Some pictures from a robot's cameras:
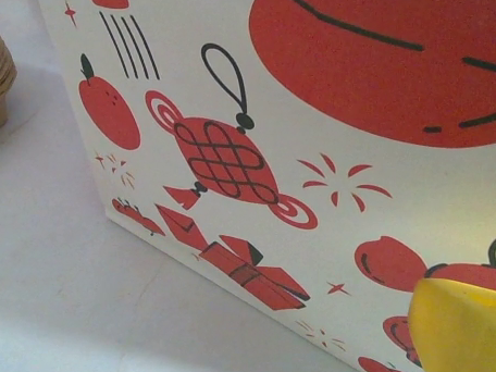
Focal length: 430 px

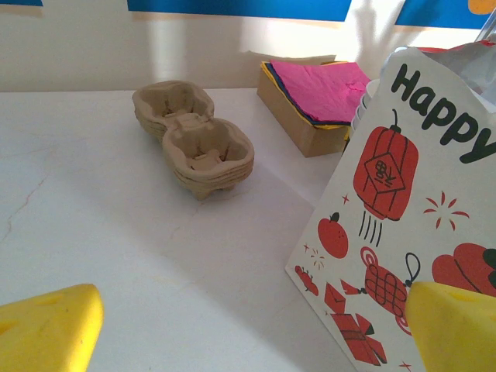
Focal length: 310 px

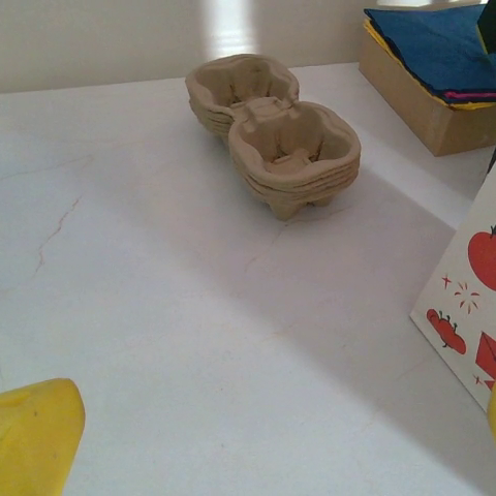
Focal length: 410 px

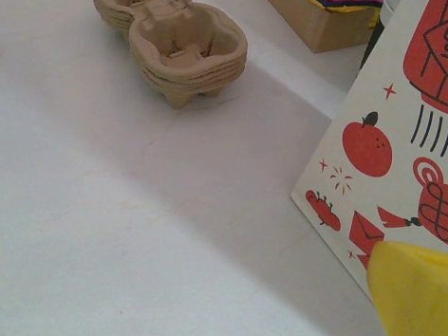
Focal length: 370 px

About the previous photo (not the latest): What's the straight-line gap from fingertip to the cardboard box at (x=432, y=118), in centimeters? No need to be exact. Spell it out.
forty-one centimetres
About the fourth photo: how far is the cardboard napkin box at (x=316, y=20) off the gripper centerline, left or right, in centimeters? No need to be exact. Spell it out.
right: sixteen centimetres
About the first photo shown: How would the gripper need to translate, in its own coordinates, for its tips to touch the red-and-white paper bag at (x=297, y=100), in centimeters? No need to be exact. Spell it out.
right: three centimetres, up: four centimetres and forward: three centimetres
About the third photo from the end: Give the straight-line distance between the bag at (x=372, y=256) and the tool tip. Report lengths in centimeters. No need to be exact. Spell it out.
sixteen centimetres
